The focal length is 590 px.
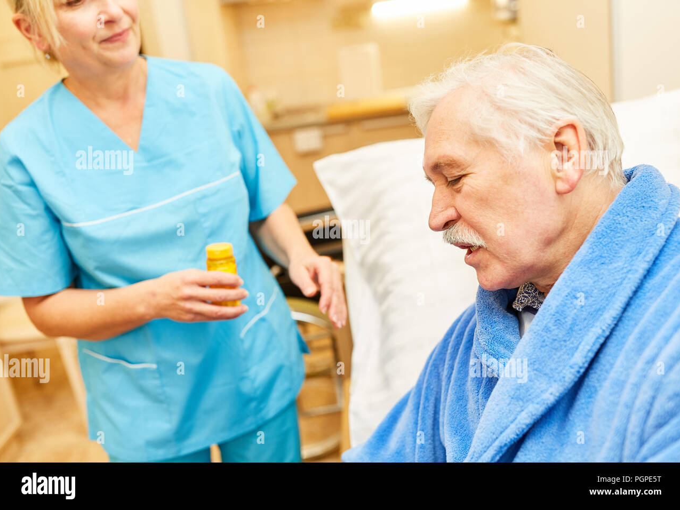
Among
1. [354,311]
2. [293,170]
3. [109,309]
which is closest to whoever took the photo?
[109,309]

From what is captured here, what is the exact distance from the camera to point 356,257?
1550 mm

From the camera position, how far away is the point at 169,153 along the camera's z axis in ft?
3.60

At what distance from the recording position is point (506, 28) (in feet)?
13.5

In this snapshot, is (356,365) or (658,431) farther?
(356,365)

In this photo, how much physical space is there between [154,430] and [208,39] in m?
2.80

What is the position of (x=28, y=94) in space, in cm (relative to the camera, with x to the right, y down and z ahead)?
(-141, -73, 267)

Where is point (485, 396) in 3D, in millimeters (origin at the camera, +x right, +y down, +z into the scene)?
(198, 192, 802)

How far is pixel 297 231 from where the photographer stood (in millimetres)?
1249

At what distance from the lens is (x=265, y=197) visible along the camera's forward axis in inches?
48.8

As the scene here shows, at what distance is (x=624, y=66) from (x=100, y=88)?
1.07 m

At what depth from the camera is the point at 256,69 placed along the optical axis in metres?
4.47

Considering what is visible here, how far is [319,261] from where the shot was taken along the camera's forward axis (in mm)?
1150

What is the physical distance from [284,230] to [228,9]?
337cm

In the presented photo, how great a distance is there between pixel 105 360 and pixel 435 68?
3.79 meters

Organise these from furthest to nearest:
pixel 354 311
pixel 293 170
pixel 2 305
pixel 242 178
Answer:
pixel 293 170 → pixel 2 305 → pixel 354 311 → pixel 242 178

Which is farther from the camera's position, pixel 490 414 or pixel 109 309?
pixel 109 309

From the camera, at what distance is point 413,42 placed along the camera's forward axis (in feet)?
14.1

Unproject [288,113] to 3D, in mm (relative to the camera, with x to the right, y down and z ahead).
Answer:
(-390, -1073, 4489)

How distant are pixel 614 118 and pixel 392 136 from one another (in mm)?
3226

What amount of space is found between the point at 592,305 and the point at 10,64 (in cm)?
284

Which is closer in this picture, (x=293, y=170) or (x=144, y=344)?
(x=144, y=344)

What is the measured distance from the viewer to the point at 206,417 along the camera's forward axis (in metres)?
1.15
